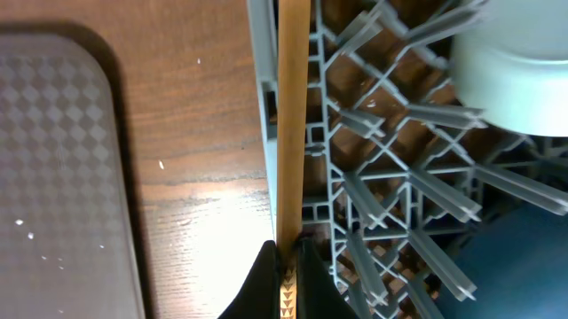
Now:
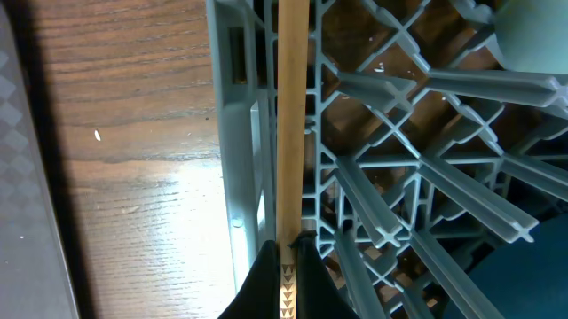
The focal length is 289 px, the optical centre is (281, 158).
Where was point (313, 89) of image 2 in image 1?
[322, 123]
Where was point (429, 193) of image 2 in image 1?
[419, 198]
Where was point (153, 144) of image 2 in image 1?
[203, 170]
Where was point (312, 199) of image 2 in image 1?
[326, 206]
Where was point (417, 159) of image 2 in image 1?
[406, 171]
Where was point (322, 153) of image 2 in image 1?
[332, 170]
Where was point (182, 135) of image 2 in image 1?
[224, 161]
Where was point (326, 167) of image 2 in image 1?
[335, 180]
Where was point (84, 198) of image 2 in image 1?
[149, 213]
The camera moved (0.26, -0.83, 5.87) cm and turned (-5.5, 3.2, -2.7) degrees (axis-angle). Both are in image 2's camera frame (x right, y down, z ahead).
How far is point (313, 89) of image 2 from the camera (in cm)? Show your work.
Match in image 1: (322, 123)
Lens distortion: small
Corrected for the turn = (322, 123) rotated by (5.5, -3.2, 2.7) degrees = (308, 96)
Shift in y = 96 - 89 = 7 px, too small to triangulate
Depth: about 16.9 cm
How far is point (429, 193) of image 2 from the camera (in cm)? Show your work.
Match in image 1: (419, 198)
Lens distortion: small
Corrected for the turn = (419, 198) rotated by (5.5, -3.2, 2.7) degrees = (397, 175)
Shift in x = 397 - 429 = -32 px
Pixels from centre = 397 - 281 = 116 px
Depth = (focal length * move right - pixels from centre * move ahead) / shift = (289 * 0.26 - 116 * 5.87) / (-32) = (75.14 - 680.92) / (-32) = -605.78 / (-32) = 18.9 cm
